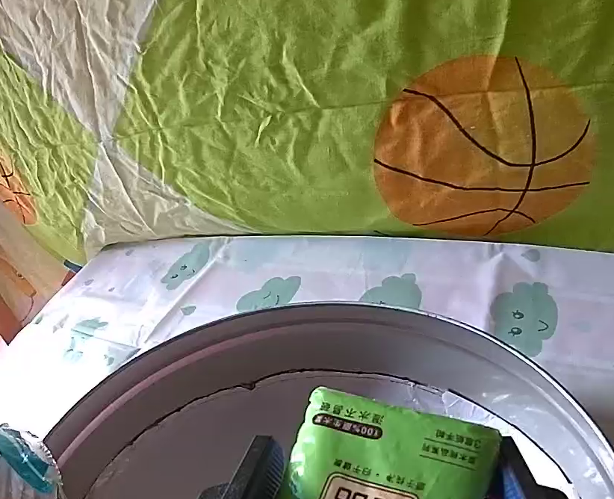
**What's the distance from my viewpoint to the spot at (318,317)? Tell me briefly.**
Roughly 0.227 meters from the viewpoint.

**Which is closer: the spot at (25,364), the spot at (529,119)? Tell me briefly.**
It looks like the spot at (529,119) is nearer.

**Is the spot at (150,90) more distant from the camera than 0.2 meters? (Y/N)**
Y.

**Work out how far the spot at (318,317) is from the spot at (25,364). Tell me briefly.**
~0.329 meters

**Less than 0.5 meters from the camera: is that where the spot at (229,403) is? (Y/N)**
Y.

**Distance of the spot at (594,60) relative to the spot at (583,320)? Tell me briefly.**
They're about 0.160 meters apart.

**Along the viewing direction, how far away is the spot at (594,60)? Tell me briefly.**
Maybe 0.203 meters.

